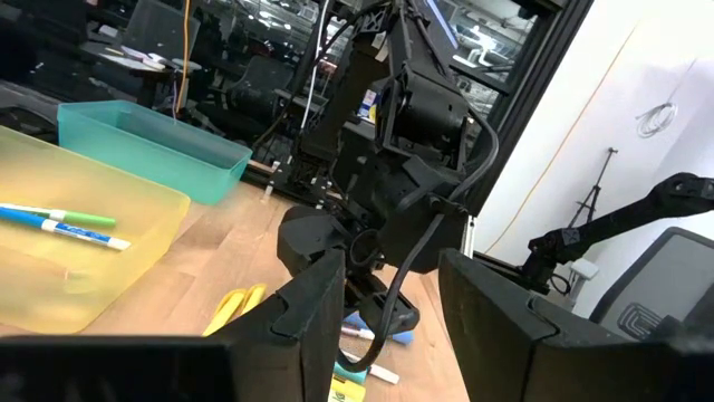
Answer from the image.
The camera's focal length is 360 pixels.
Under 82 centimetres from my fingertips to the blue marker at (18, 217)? yes
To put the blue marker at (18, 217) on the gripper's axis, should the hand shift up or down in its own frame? down
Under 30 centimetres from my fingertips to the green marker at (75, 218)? no
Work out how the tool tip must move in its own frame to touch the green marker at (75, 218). left 31.8 centimetres, down 9.0 centimetres, forward 25.9 centimetres
